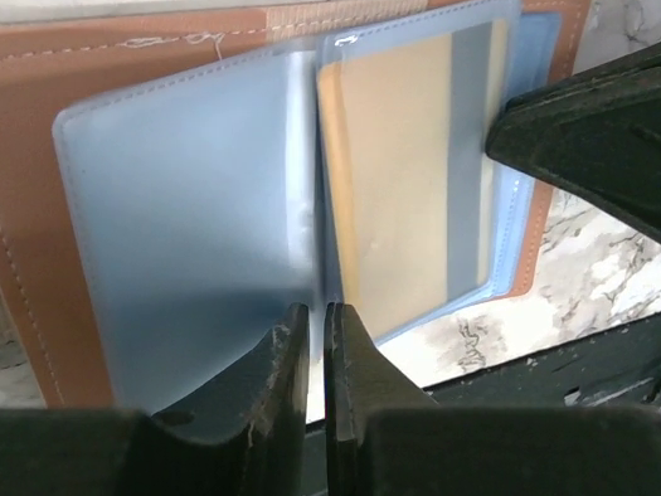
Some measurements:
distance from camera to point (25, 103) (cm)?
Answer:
9.4 centimeters
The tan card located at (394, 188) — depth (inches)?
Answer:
5.7 inches
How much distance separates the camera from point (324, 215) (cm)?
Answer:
13.8 centimeters
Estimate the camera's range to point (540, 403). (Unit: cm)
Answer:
31.2 centimeters
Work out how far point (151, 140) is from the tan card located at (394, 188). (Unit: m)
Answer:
0.065 meters
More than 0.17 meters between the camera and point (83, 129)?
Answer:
No
